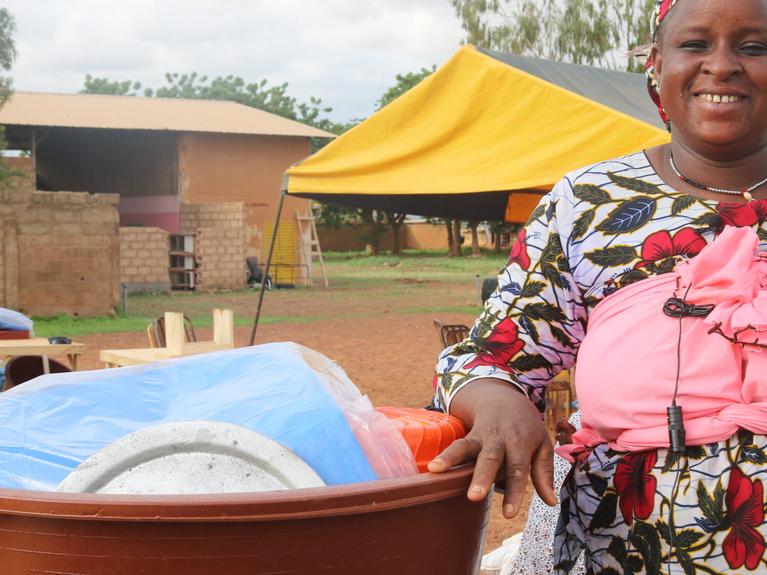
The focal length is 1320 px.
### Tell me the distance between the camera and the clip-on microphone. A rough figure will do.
5 feet.

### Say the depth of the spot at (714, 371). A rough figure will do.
5 feet.

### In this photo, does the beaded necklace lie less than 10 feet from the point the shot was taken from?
Yes.

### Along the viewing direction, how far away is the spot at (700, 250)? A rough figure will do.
6 feet.

